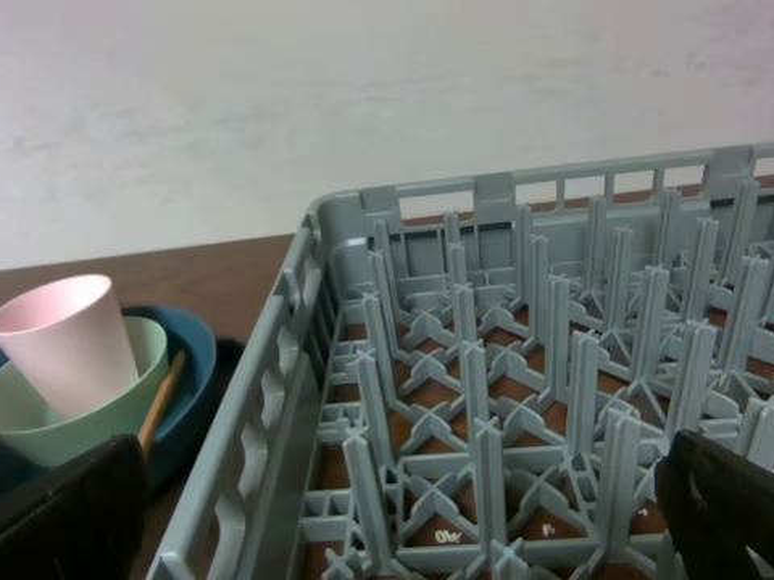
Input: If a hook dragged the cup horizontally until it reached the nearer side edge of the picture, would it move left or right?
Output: Left.
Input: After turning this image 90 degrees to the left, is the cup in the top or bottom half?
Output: Bottom.
